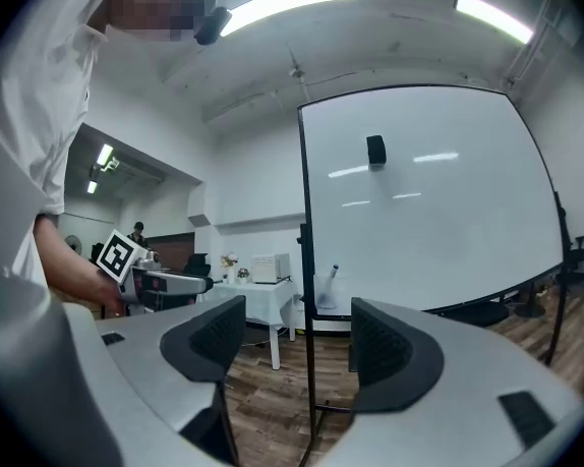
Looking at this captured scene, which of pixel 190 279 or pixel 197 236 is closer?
pixel 190 279

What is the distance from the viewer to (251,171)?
2086 mm

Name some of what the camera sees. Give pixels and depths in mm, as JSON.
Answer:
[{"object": "cloth-covered table", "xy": [258, 304], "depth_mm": 1226}, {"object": "whiteboard", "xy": [427, 199], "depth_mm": 388}]

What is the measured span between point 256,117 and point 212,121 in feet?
2.511

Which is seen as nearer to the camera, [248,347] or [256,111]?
[248,347]

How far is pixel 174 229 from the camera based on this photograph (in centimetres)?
260.3

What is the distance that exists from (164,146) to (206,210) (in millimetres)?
1052

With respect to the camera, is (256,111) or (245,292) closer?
(245,292)

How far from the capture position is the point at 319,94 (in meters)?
1.667

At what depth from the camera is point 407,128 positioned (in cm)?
41.9

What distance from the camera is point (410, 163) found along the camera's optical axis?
0.415 m

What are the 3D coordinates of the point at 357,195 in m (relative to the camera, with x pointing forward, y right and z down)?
(0.481, 0.220, -0.125)

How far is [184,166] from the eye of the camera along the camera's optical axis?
71.64 inches

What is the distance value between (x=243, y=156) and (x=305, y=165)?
2.020 metres

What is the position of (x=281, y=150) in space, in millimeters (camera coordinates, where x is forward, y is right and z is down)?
(1970, -155, -1160)

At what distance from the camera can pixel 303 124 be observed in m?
0.588

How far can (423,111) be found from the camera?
390 millimetres

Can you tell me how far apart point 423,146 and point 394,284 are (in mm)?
495
